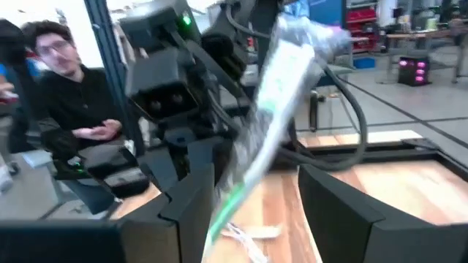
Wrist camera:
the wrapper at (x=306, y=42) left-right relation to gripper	Right
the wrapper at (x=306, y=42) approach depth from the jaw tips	1.4 centimeters
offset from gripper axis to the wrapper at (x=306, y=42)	2.0 centimeters to the right, then 5.6 centimeters up
